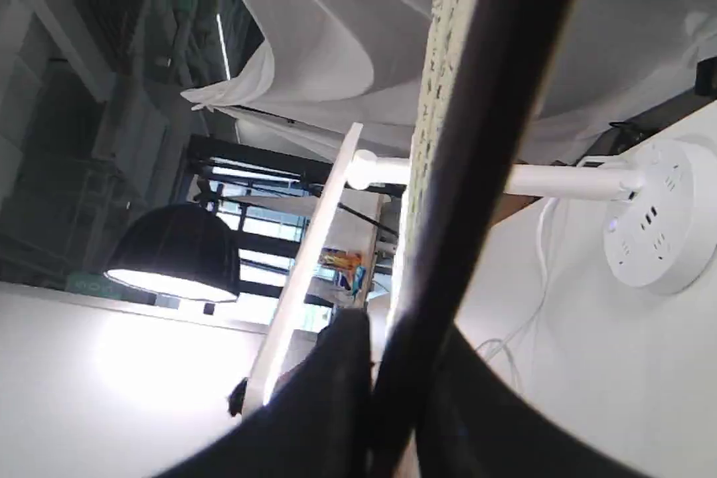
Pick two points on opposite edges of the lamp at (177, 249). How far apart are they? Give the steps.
True size ≈ 54.1 cm
Edge pixels: (169, 295), (187, 203)
Size in the image = √((187 − 169)² + (295 − 203)²) = 94 px
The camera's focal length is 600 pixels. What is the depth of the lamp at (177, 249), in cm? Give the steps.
Distance = focal length × true size / size in the image = 600 × 54.1 / 94 = 345.3 cm
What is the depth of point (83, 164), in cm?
501.0
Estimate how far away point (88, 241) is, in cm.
514.7
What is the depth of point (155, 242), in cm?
346.8
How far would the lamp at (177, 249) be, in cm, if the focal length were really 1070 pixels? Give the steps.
Distance = focal length × true size / size in the image = 1070 × 54.1 / 94 = 615.8 cm
